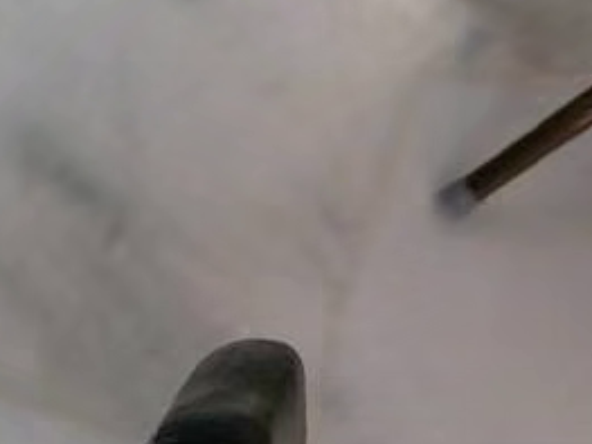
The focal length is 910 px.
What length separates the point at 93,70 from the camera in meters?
0.677

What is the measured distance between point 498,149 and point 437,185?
0.054 metres

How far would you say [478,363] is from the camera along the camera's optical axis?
0.654 m

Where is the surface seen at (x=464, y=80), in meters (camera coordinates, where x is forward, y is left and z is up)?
(0.692, -0.128, 0.106)

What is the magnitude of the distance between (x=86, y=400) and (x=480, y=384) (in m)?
0.284

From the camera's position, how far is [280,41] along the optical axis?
26.98 inches

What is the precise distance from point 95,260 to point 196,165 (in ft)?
0.328

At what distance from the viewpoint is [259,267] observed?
66.1 cm

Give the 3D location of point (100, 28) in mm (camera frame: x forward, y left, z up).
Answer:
(682, 143, 141)

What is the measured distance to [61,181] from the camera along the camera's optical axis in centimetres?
66.5

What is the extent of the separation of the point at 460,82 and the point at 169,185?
0.231 metres

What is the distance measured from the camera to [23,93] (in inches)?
26.50

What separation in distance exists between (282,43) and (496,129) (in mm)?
172

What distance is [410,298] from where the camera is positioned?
2.168 ft

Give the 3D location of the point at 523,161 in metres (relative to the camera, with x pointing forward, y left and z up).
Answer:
(0.622, -0.156, 0.041)

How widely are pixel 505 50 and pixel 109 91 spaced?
0.300m

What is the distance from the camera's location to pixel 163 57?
0.680m

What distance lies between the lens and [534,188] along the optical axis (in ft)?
2.229
